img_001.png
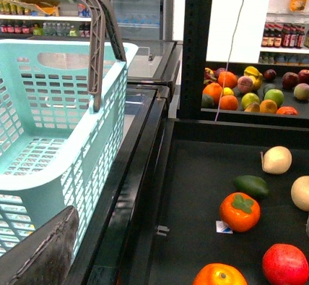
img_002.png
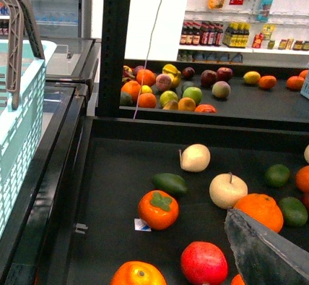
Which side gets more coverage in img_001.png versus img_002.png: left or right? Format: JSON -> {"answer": "left"}
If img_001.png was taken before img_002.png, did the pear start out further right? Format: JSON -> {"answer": "yes"}
